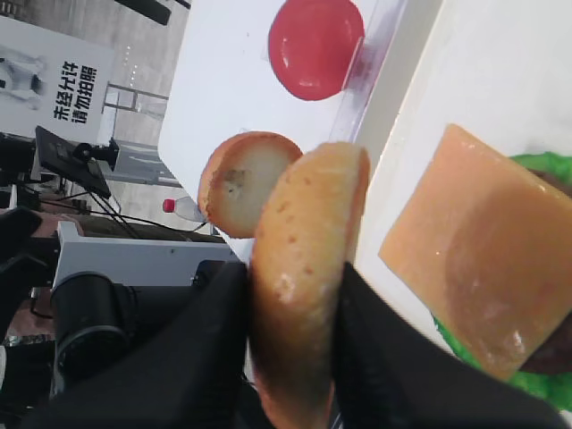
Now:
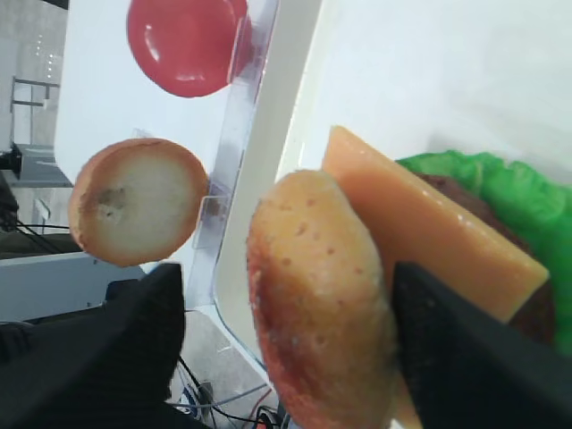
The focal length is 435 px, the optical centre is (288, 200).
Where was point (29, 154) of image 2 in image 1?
[123, 149]
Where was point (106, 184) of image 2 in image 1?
[233, 165]
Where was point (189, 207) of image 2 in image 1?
hidden
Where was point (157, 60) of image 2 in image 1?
[287, 67]
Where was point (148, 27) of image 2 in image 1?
[285, 39]
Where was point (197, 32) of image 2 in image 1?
[323, 46]
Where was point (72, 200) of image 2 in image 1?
[204, 176]
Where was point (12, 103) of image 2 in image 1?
[104, 105]
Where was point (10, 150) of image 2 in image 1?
[108, 144]
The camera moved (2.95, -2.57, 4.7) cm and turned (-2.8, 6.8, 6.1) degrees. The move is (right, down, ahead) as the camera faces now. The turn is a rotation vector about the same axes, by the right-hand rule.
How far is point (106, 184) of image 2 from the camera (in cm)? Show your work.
In image 1: (233, 165)
Lens distortion: small
Corrected for the turn = (233, 165) rotated by (2.8, -6.8, -6.1) degrees = (174, 151)
Shift in x = 174 - 106 = 68 px
Pixels from centre = 174 - 288 = -114 px
Depth = (focal length * move right - pixels from centre * move ahead) / shift = (435 * 2.95 - (-114) * 4.7) / 68 = (1283.25 - (-535.8)) / 68 = 1819.05 / 68 = 26.8 cm
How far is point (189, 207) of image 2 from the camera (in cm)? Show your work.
In image 1: hidden, so can't triangulate
Estimated depth ≈ 32.0 cm
